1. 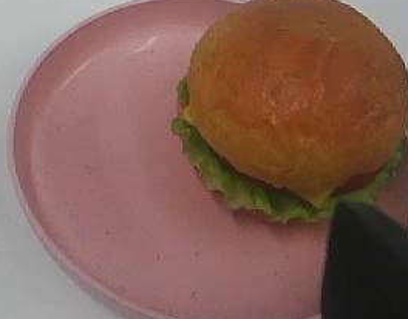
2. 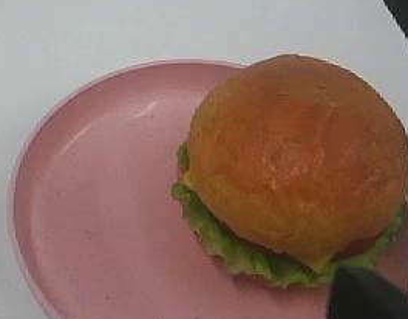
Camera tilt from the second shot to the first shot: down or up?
down
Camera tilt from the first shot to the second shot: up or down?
up
